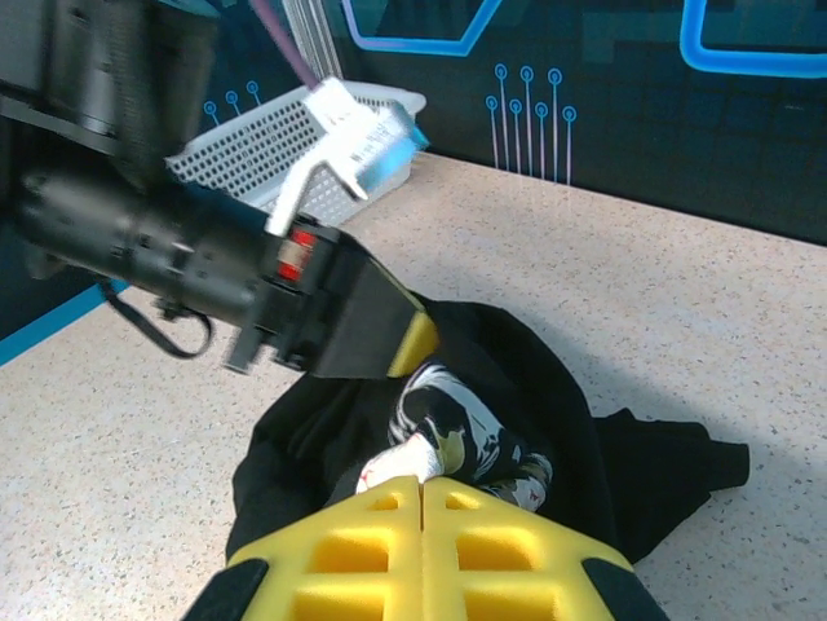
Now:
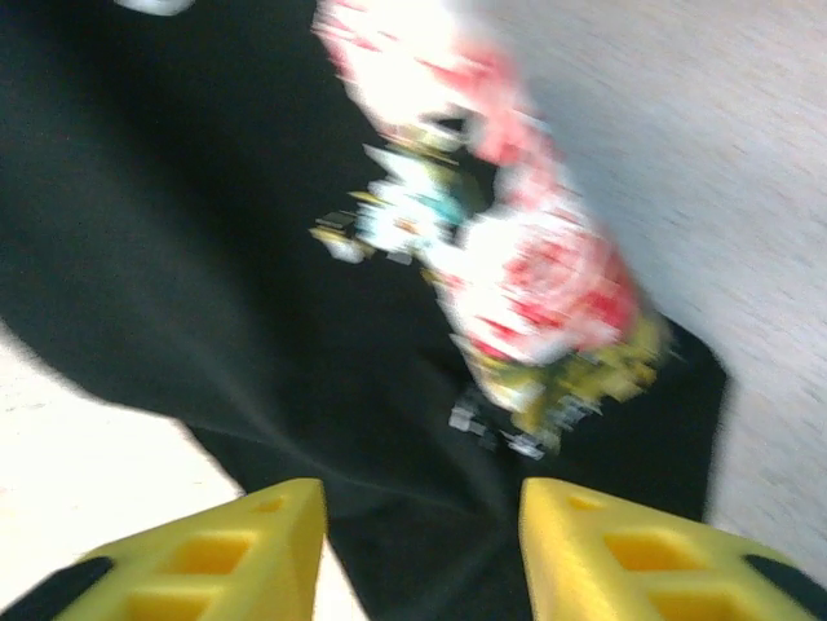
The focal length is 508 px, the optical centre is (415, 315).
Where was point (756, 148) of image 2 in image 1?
[713, 360]
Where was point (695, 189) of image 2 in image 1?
[660, 394]
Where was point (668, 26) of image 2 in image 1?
[638, 255]
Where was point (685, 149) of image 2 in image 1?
[651, 358]
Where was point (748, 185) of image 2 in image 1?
[707, 393]
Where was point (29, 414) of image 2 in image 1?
[49, 562]
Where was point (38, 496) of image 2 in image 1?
out of view
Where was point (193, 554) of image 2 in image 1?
on the gripper
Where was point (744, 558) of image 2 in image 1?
on the gripper
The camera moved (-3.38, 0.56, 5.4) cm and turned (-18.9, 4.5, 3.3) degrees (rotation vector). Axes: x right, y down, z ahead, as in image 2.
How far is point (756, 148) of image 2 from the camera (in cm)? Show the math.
Match in image 1: (713, 360)
Lens distortion: small
Without the rotation = (713, 360) rotated by (18.9, -4.5, -3.3) degrees = (667, 175)
Parallax in x = 667 - 756 = -89 px
Pixels from centre = 667 - 415 = 252 px
Depth = (focal length × move right - pixels from centre × move ahead) / parallax = (508 × (-3.38) - 252 × 5.4) / (-89) = (-1717.04 - 1360.8) / (-89) = -3077.84 / (-89) = 34.6 cm
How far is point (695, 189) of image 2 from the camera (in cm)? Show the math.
Match in image 1: (660, 394)
Lens distortion: small
Without the rotation = (660, 394) rotated by (18.9, -4.5, -3.3) degrees = (613, 212)
Parallax in x = 613 - 695 = -82 px
Pixels from centre = 613 - 415 = 198 px
Depth = (focal length × move right - pixels from centre × move ahead) / parallax = (508 × (-3.38) - 198 × 5.4) / (-82) = (-1717.04 - 1069.2) / (-82) = -2786.24 / (-82) = 34.0 cm
